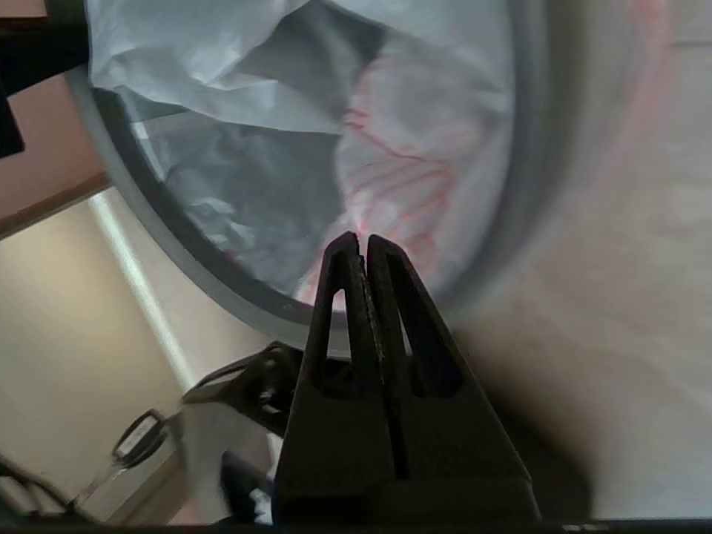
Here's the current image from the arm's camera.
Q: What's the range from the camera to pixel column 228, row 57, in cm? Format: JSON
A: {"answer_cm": 23.9}
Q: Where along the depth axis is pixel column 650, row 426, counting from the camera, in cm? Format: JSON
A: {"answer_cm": 51.1}
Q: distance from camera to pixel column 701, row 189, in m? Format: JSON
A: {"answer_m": 0.376}
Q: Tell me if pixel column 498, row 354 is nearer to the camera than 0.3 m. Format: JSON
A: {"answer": false}
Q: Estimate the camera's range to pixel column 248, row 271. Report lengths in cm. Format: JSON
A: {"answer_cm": 28.0}
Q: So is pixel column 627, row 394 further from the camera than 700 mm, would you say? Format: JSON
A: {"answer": false}
